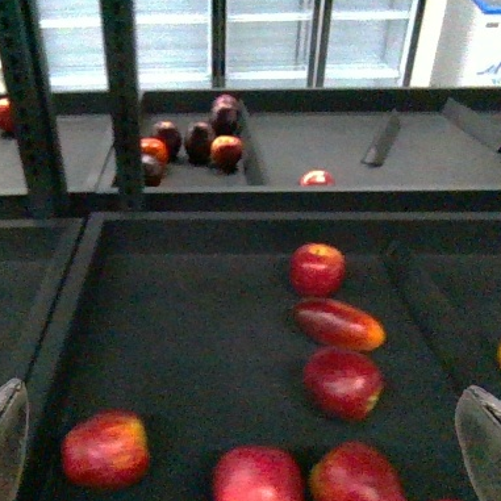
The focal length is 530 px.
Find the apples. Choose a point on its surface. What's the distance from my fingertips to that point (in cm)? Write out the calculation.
Where the fingertips would meet: pixel (239, 402), depth ≈ 10.0 cm
Apples: pixel (257, 485), depth ≈ 48.3 cm
Forward = object depth − fingertip depth = 48.3 − 10.0 = 38.3 cm
Right of the fingertips ≈ 4.6 cm
Down from the fingertips ≈ 16.3 cm
Distance = √(forward² + right² + down²) = √(38.3² + 4.6² + 16.3²) = 41.9 cm
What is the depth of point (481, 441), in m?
0.092
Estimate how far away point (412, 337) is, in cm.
74.4
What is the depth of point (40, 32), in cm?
77.3
